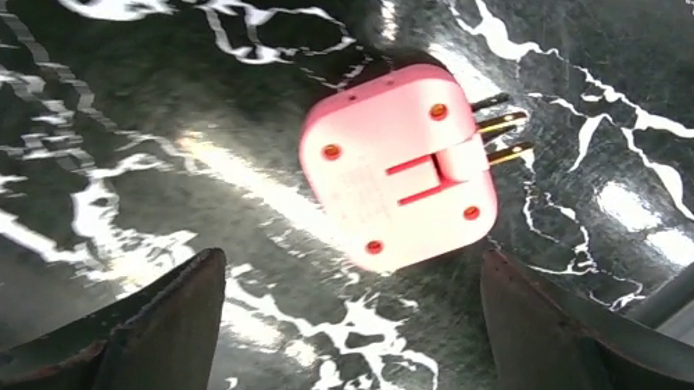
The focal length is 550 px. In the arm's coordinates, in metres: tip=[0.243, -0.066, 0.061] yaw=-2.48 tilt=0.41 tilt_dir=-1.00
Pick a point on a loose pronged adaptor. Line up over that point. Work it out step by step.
Loose pronged adaptor: at (401, 167)
Where the gripper would land: (348, 202)
Error right in the image ~ 0.017 m
Error up in the image ~ 0.012 m
Image right, in the arm's axes = (cos(yaw), sin(yaw)) = (cos(-2.48), sin(-2.48)) = (-0.789, -0.614)
Image up, in the arm's axes = (-sin(yaw), cos(yaw)) = (0.614, -0.789)
Move = error right * image right + error up * image up = 0.017 * (-0.789, -0.614) + 0.012 * (0.614, -0.789) = (-0.006, -0.020) m
Goal = tip + move = (0.243, -0.066) + (-0.006, -0.020) = (0.237, -0.086) m
Distance to move = sqrt((-0.006)**2 + (-0.020)**2) = 0.021 m
Lined up already (within 0.02 m)? 0.021 >= 0.02, so no
